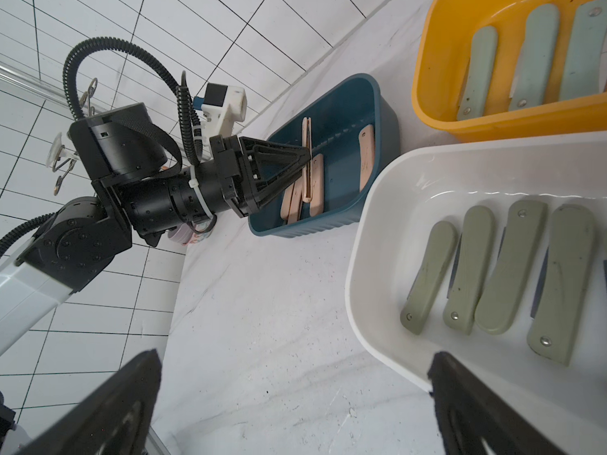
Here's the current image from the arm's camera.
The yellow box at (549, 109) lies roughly 0.208 metres from the fingertips.
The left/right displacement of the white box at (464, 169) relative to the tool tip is 0.139 metres right.
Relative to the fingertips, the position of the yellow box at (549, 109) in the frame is higher.
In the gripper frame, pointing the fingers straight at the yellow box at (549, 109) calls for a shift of 0.158 metres right and 0.064 metres up.
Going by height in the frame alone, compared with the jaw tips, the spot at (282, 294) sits higher.
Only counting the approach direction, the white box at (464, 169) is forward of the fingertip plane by 0.155 metres.
